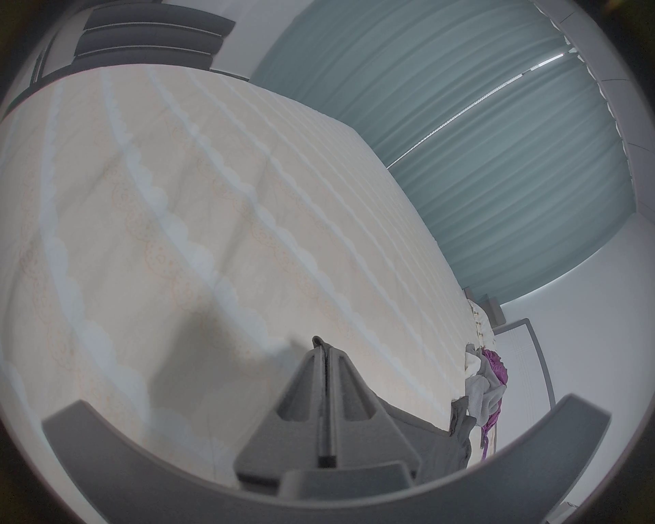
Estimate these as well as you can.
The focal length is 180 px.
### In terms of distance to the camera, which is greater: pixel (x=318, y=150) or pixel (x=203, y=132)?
pixel (x=318, y=150)

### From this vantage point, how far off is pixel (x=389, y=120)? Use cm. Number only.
104.8

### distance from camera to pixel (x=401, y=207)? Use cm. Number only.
67.2

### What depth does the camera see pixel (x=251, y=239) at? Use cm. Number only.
13.7

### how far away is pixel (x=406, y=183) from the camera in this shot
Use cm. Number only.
122.1

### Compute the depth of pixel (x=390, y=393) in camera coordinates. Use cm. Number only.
16.5

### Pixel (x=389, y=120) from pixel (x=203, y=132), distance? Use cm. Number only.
140.0

